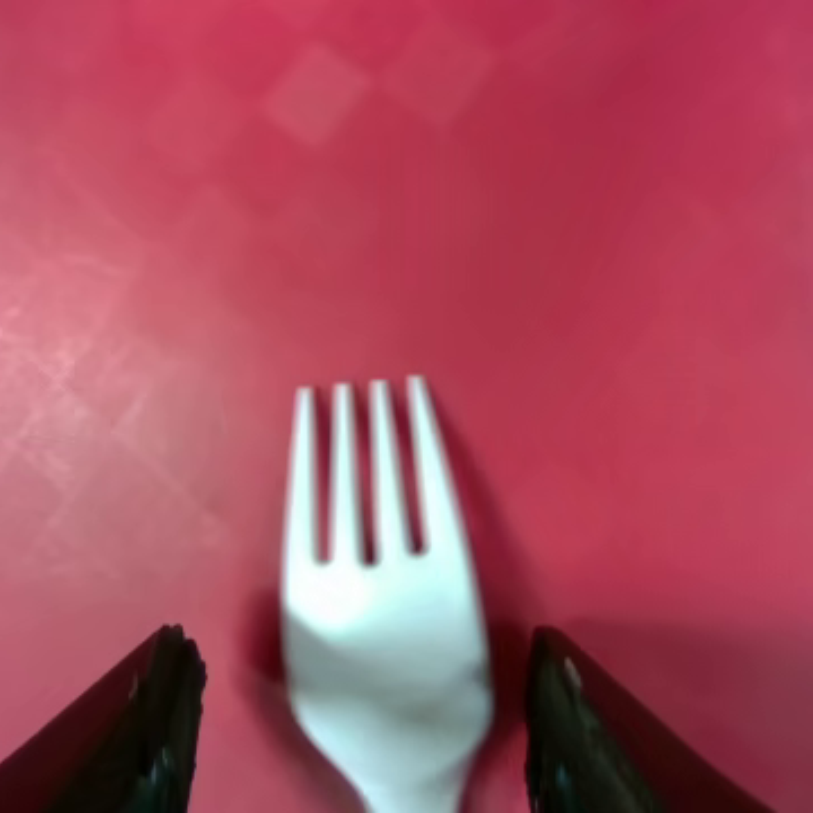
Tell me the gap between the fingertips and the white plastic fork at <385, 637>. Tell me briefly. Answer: 0.6cm away.
